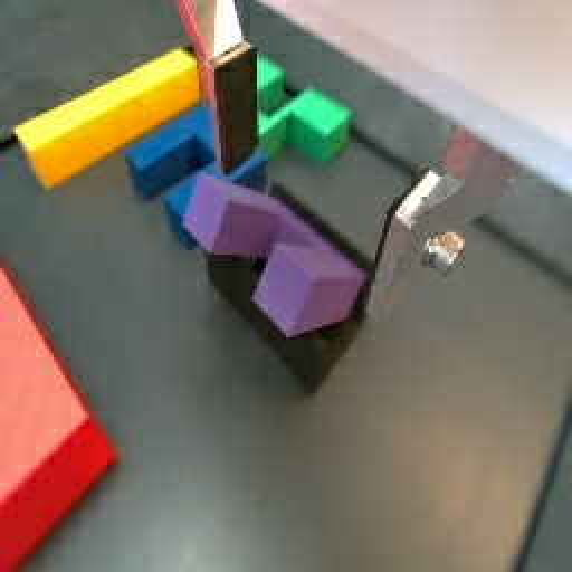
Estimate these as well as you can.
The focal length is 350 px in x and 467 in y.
> Report the depth value at the spot at pixel 436,340. Use meters.
0.289 m
> Distance of the spot at pixel 570,430 from the lens, in meters?
0.248 m
> depth from camera for the spot at pixel 427,282
Use meters.
0.319 m
> Going by depth from the camera, is the spot at pixel 56,34 the nearer one relative to the spot at pixel 398,535?
no
